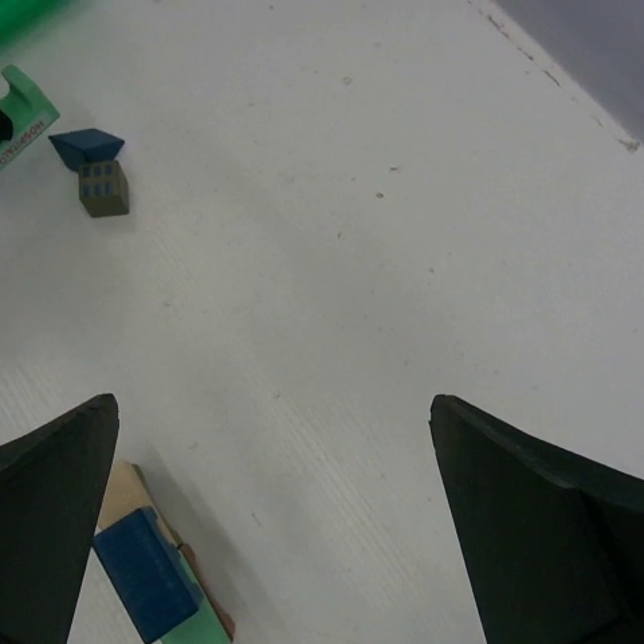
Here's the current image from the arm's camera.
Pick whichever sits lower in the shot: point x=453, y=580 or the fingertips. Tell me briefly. In the shot, point x=453, y=580 appears lower than the fingertips.
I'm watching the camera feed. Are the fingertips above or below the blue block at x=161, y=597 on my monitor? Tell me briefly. The fingertips appear above the blue block at x=161, y=597 in the image.
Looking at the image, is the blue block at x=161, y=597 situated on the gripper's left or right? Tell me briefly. I'm going with left.
